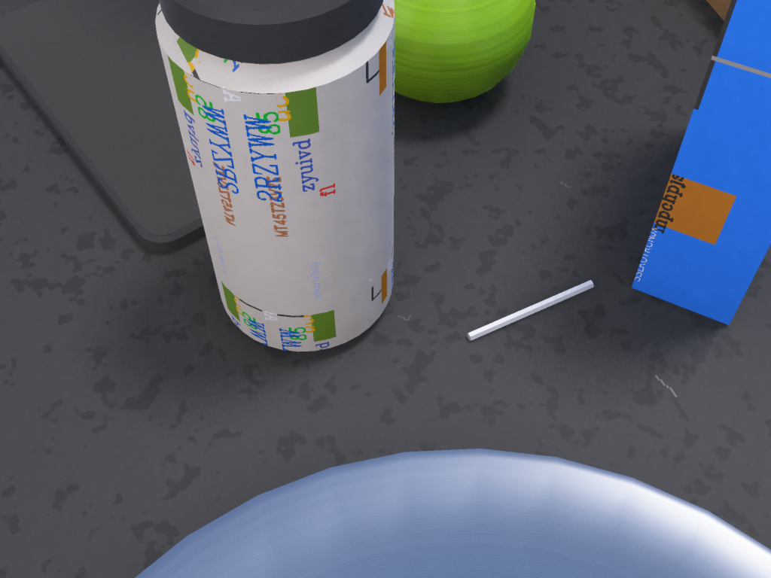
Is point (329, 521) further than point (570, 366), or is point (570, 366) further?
point (570, 366)

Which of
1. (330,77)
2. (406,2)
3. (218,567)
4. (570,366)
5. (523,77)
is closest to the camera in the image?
(330,77)

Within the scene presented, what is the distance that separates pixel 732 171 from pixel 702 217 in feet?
0.07

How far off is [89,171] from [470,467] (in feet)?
0.62

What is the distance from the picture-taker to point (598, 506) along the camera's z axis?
0.898 ft

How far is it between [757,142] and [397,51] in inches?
5.48

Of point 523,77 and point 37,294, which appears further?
point 523,77

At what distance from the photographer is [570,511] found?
0.27 meters

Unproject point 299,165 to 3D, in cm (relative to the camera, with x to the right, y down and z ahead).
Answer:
(-2.2, -3.2, 24.6)

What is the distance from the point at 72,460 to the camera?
30.1cm

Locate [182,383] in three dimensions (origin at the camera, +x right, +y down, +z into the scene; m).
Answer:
(-0.067, 0.031, 0.317)

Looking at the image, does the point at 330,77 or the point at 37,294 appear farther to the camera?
the point at 37,294

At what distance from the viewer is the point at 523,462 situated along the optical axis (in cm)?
27.9

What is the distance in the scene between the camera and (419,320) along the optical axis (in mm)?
332

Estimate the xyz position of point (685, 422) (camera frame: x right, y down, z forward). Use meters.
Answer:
(0.096, 0.043, 0.308)

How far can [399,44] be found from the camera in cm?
35.2

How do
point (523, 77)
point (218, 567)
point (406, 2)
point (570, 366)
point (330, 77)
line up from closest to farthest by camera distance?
point (330, 77) → point (218, 567) → point (570, 366) → point (406, 2) → point (523, 77)

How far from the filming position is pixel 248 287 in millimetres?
294

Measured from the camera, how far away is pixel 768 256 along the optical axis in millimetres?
348

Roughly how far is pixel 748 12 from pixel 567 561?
153 millimetres

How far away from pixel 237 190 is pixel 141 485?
10.1cm

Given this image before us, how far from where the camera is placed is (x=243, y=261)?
28.4 centimetres

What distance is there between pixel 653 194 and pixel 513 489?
144mm
